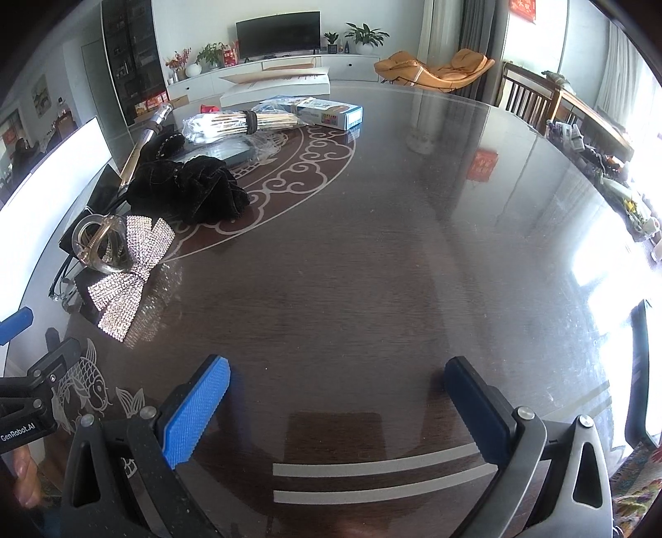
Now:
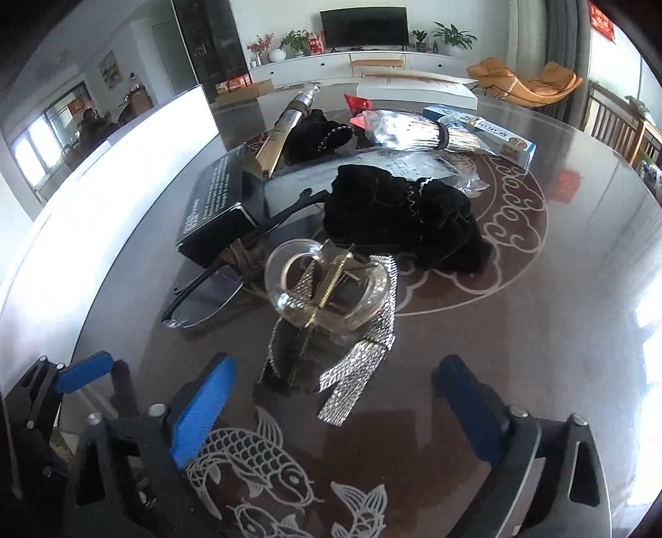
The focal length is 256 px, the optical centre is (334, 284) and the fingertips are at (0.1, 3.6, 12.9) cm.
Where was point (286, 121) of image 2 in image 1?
[142, 139]
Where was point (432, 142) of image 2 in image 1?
[239, 129]
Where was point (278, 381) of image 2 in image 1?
[87, 312]
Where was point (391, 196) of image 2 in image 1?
[163, 176]
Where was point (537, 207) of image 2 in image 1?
[338, 157]
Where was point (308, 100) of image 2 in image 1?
[161, 119]
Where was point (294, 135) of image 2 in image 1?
[148, 148]
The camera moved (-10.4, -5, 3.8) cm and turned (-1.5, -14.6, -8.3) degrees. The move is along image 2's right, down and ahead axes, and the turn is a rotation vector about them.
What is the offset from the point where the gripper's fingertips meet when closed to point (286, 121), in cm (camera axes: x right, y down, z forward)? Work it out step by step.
Match in image 1: (142, 139)
Lens distortion: too large to triangulate
Depth by eye ~ 21.9 cm
Right of the camera ~ -4.9 cm
Down from the camera ~ -16.7 cm
From the fingertips = (right, down, depth) - fingertips = (-4.9, -16.7, 21.9) - (0.1, 3.6, 12.9) = (-5.0, -20.3, 9.0) cm
Between the fingers? no
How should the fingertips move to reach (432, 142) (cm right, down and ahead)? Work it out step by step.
Match in image 1: (239, 129)
Lens distortion: too large to triangulate
Depth by eye ~ 19.1 cm
Right of the camera ~ 8.7 cm
Down from the camera ~ -12.7 cm
From the fingertips = (right, down, depth) - fingertips = (8.7, -12.7, 19.1) - (0.1, 3.6, 12.9) = (8.6, -16.3, 6.2) cm
Between the fingers? no
